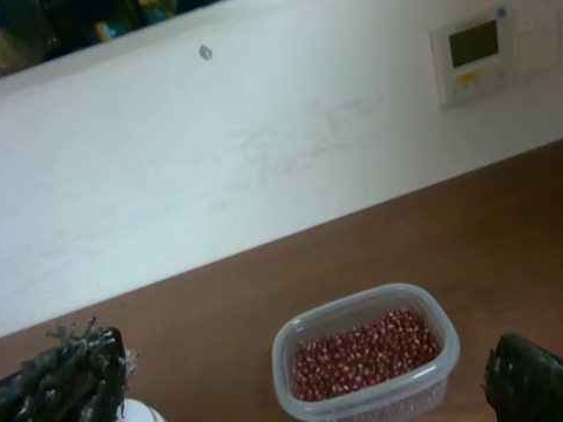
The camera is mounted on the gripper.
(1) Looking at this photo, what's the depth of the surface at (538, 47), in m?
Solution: 0.596 m.
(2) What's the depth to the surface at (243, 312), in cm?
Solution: 55.3 cm.
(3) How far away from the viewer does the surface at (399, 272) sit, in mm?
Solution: 510 mm.
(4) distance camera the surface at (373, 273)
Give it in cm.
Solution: 52.6 cm.
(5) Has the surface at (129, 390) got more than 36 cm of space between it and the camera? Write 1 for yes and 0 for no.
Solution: 1
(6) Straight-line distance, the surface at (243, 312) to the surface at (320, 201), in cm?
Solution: 24.4 cm.
